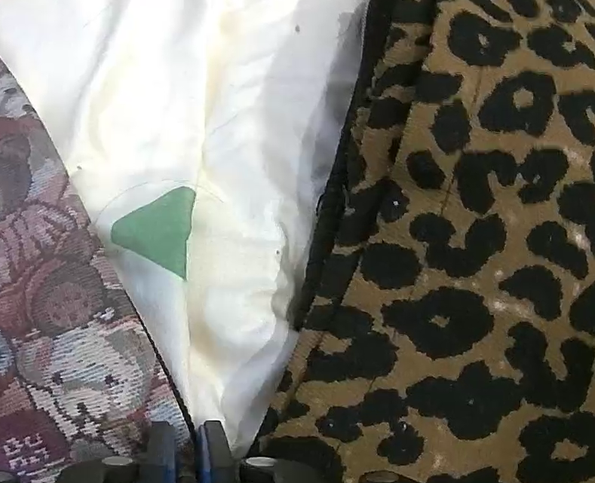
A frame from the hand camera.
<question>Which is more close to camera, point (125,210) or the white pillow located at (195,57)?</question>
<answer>Point (125,210).</answer>
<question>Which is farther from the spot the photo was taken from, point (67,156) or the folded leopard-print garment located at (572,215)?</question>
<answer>Point (67,156).</answer>
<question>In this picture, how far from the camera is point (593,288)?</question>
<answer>16.0 centimeters.</answer>
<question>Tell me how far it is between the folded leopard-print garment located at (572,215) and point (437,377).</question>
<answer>6.8 centimeters.</answer>
